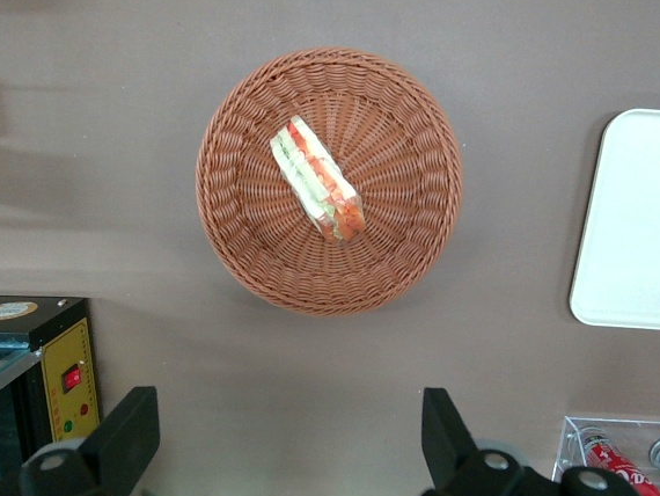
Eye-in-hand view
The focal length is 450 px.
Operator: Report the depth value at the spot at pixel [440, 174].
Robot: Maybe 50.2cm.
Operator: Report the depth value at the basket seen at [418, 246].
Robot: Maybe 52.6cm.
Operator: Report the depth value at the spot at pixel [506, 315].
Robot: Maybe 58.2cm.
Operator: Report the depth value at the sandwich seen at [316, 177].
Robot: Maybe 44.2cm.
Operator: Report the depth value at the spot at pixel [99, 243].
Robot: Maybe 57.3cm.
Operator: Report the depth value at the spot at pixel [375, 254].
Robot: Maybe 55.3cm.
